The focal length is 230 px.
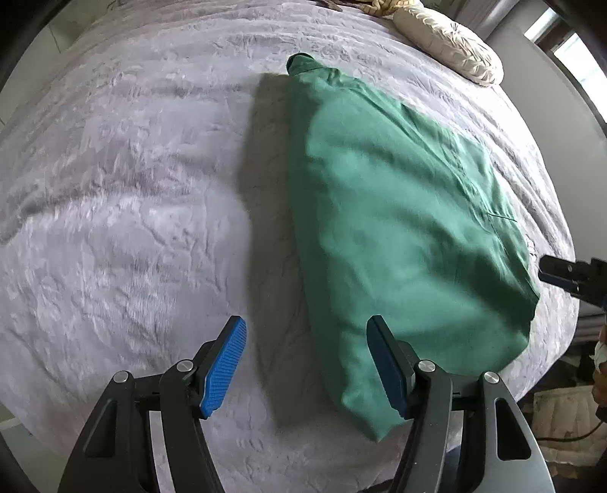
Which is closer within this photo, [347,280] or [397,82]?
[347,280]

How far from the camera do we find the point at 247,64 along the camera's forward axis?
241mm

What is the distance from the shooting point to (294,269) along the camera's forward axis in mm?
186

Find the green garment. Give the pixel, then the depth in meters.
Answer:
(402, 235), 0.155 meters

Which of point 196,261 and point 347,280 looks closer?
point 347,280

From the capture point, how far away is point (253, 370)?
0.160 m

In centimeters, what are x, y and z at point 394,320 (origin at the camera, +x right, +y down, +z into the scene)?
(5.5, 3.9, 13.5)

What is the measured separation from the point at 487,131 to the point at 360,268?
45.5cm

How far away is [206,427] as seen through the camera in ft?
0.453

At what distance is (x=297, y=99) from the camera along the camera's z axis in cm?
19.4

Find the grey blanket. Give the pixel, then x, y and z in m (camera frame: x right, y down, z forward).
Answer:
(133, 212), at (-0.160, -0.041, 0.171)

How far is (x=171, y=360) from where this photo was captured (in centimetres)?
15.0

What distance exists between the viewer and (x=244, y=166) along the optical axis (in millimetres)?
207

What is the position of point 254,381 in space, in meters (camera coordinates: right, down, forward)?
(-0.039, 0.095, 0.158)

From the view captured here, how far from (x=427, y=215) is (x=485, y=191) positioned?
0.391 ft

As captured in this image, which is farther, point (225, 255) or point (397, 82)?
point (397, 82)

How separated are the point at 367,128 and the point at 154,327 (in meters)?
0.244

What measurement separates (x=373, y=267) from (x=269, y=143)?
16.5 cm

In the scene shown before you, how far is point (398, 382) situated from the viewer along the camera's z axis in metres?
0.069
